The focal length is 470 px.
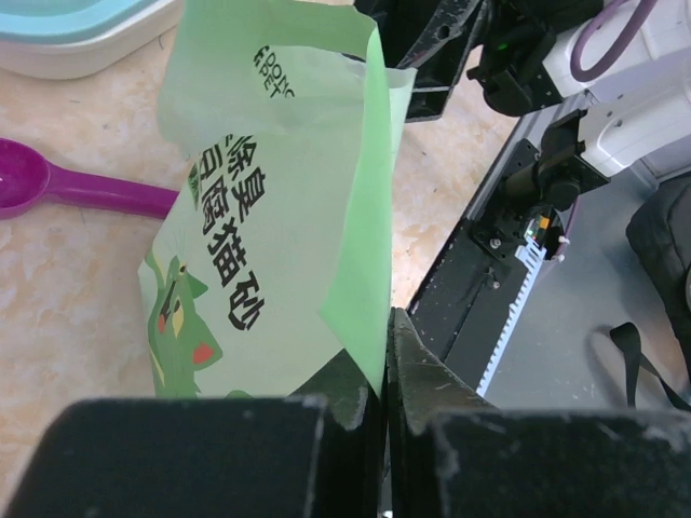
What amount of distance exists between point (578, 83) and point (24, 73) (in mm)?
458

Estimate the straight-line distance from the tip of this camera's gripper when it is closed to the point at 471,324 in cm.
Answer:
41.3

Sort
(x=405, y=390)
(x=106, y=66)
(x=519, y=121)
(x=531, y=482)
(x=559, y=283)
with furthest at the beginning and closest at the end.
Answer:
(x=519, y=121)
(x=559, y=283)
(x=106, y=66)
(x=405, y=390)
(x=531, y=482)

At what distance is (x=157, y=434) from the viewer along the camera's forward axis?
0.033 m

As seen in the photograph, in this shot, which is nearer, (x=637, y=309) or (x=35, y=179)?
(x=35, y=179)

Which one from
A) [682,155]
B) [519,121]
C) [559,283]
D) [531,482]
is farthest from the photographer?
[682,155]

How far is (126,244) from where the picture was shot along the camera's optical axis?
0.410 meters

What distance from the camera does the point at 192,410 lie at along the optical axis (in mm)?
35

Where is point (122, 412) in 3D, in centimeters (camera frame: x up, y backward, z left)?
(-1.1, -3.4, 1.6)

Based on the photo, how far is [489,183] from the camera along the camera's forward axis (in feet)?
1.986

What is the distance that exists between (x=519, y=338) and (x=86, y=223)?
476 millimetres

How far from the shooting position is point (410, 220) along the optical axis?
1.777 ft

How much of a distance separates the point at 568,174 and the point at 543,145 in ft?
0.178

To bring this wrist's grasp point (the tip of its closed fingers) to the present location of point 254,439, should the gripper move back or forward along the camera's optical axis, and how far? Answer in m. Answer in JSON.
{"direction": "back", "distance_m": 0.116}

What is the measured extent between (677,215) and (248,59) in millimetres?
717

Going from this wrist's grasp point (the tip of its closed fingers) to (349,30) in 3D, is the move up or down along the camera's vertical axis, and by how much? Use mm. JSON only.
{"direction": "up", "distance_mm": 96}

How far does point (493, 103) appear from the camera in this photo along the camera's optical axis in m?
0.420

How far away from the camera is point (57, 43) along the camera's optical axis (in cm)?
33.2

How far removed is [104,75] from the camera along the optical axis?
43.6cm

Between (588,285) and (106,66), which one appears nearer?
(106,66)

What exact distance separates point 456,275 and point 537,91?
22.6cm

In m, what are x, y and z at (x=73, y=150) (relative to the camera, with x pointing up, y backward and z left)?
(0.091, -0.411, 0.227)

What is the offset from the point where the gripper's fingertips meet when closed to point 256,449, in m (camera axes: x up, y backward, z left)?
(0.007, 0.117, 0.020)

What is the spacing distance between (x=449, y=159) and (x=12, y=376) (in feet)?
1.609

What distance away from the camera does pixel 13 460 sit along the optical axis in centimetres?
34.6

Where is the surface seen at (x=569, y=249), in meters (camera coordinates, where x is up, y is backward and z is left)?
(0.013, -0.644, -0.322)

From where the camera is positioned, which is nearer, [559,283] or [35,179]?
[35,179]
